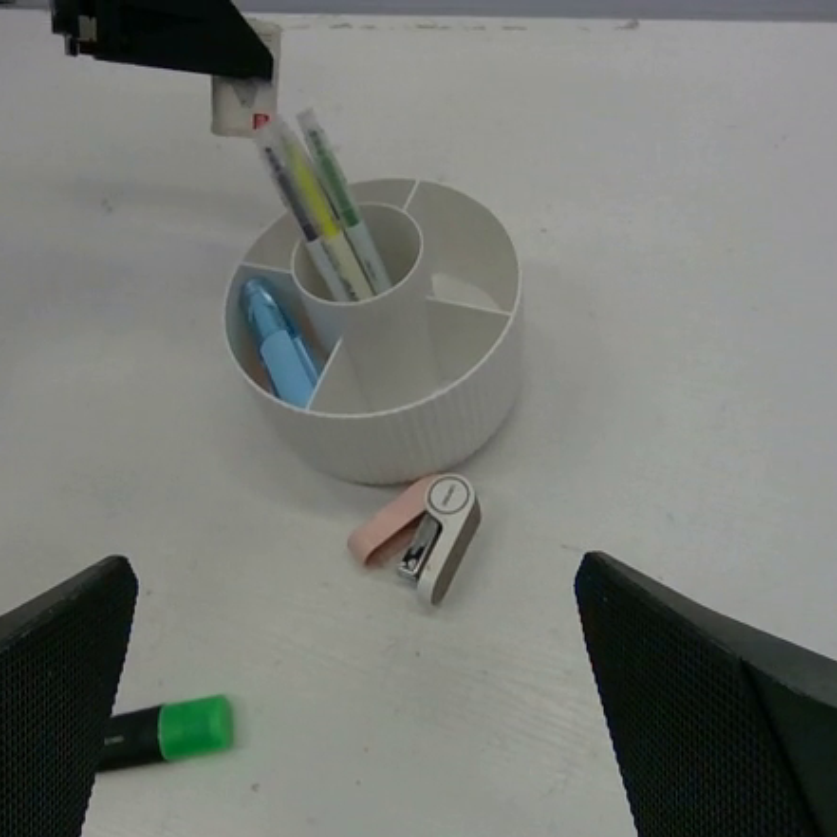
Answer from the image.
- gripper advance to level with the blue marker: 191 millimeters
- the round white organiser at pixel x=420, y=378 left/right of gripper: Right
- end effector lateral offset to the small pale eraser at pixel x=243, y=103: 57 millimeters left
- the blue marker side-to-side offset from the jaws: 34 millimeters left
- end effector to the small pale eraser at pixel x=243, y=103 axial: 284 millimeters
